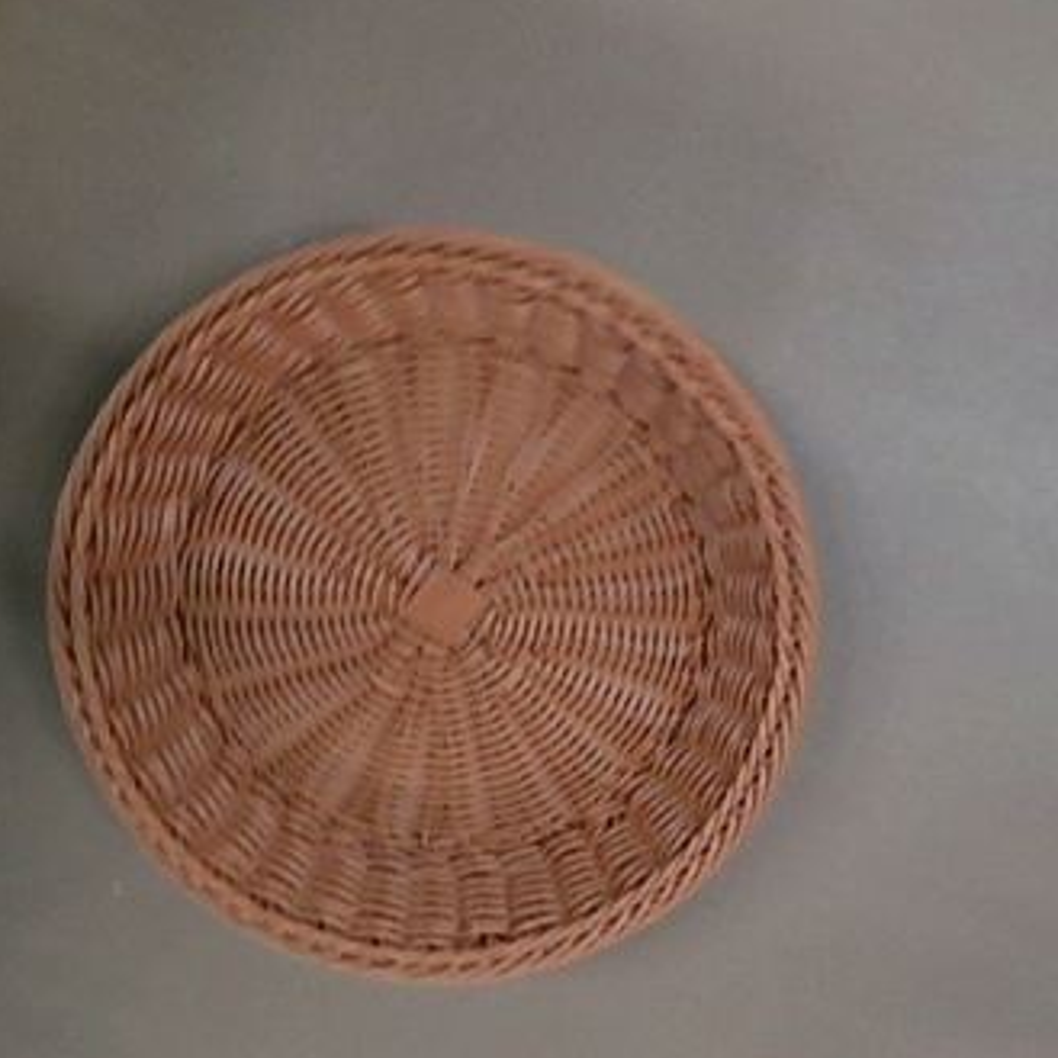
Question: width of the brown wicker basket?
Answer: I'd estimate 29.0 centimetres.

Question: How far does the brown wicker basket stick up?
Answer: It's 6.1 centimetres tall.

